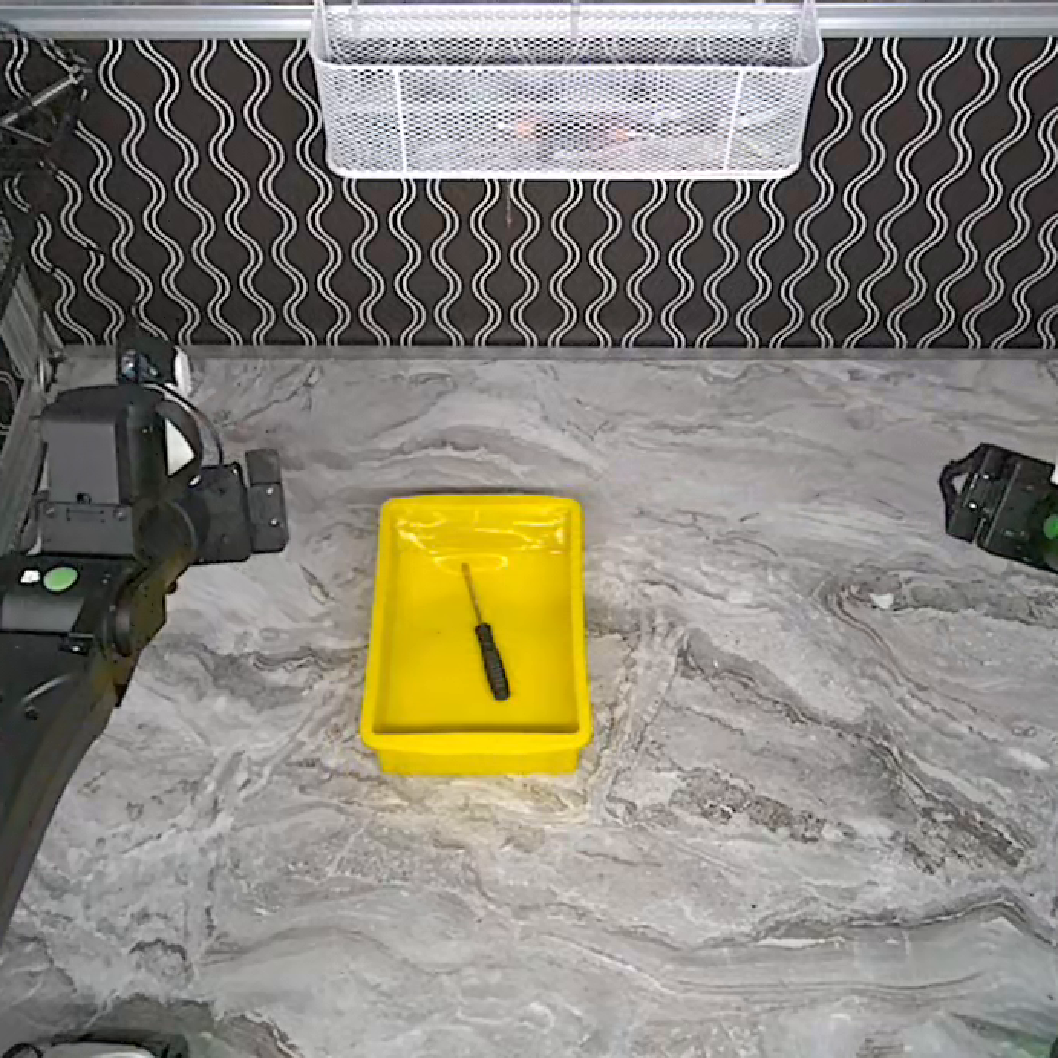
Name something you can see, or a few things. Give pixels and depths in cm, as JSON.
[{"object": "black handled screwdriver", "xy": [498, 685], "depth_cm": 96.5}, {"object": "yellow plastic bin", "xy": [429, 706], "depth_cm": 95.9}]
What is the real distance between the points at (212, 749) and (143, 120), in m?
0.576
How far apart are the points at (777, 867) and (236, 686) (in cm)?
47.0
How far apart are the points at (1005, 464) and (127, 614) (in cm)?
53.8
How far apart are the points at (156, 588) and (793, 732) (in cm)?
57.8
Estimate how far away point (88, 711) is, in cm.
53.5
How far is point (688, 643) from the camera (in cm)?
101.4
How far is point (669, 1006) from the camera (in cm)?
82.3
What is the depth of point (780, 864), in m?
0.888
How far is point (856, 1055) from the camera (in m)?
0.808
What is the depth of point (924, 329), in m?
1.255
